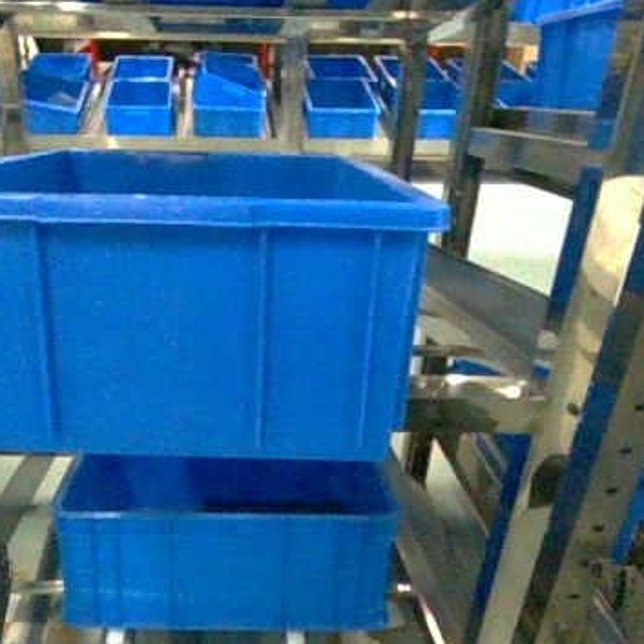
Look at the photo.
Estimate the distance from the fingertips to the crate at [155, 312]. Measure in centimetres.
roughly 36.2 centimetres

